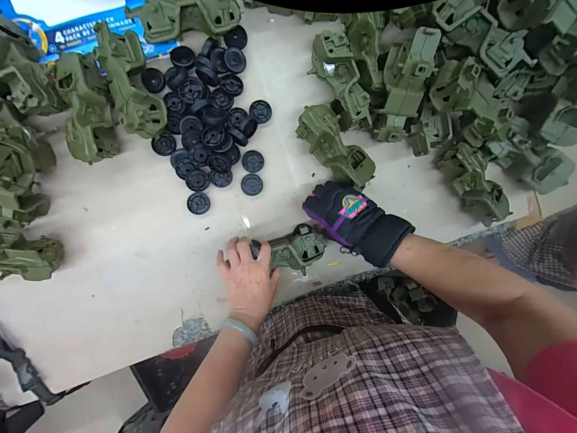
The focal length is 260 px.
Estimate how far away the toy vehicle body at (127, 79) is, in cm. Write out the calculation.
Edges: (103, 21), (150, 138)
Real size ≈ 21.8 cm
Apparent size = √((150 − 103)² + (138 − 21)²) = 126 px
Depth = focal length × real size / apparent size = 260 × 21.8 / 126 = 45.0 cm
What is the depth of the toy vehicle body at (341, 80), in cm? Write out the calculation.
Edges: (323, 30), (362, 129)
Real size ≈ 20.4 cm
Apparent size = √((362 − 323)² + (129 − 30)²) = 106 px
Depth = focal length × real size / apparent size = 260 × 20.4 / 106 = 50.0 cm
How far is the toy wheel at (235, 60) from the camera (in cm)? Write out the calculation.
Edges: (235, 47), (235, 73)
Real size ≈ 4.9 cm
Apparent size = 73 − 47 = 26 px
Depth = focal length × real size / apparent size = 260 × 4.9 / 26 = 49.0 cm
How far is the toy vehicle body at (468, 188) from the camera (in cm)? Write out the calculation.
Edges: (448, 142), (500, 221)
Real size ≈ 19.4 cm
Apparent size = √((500 − 448)² + (221 − 142)²) = 95 px
Depth = focal length × real size / apparent size = 260 × 19.4 / 95 = 53.1 cm
